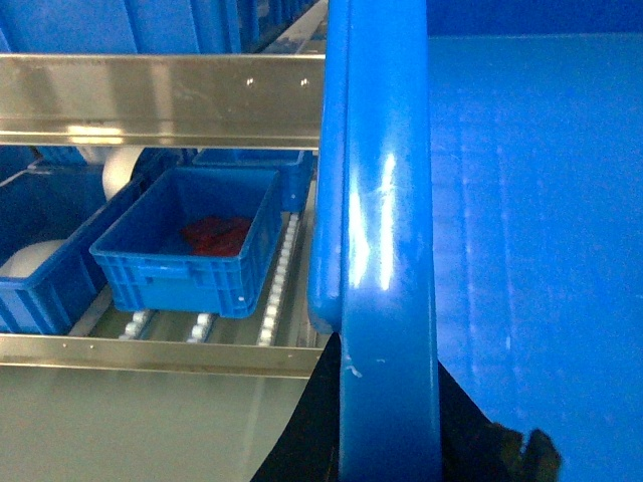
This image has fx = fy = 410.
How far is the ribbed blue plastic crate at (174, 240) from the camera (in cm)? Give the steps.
Real size ≈ 36.5 cm
Edges: (100, 238), (276, 245)
Apparent size = √((276 − 100)² + (245 − 238)²) = 176 px
Depth = focal length × real size / apparent size = 410 × 36.5 / 176 = 85.0 cm
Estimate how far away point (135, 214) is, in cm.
90.1
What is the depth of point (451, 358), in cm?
21.5
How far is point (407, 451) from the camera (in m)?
0.063
